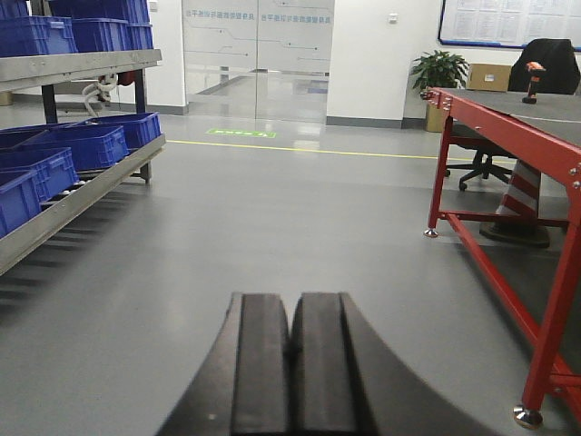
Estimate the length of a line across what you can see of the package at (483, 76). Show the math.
Physical span: about 24.0 cm
Endpoints: (468, 75), (508, 78)
Apparent span = sqrt((508 - 468)^2 + (78 - 75)^2) = 40 px
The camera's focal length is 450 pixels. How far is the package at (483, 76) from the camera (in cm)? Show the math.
Distance = focal length * physical span / apparent span = 450 * 24.0 / 40 = 270.0 cm
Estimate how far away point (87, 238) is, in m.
2.142
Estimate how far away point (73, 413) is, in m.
1.192
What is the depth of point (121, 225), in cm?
229.6
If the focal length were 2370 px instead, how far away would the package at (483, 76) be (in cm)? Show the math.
Distance = focal length * physical span / apparent span = 2370 * 24.0 / 40 = 1422.0 cm
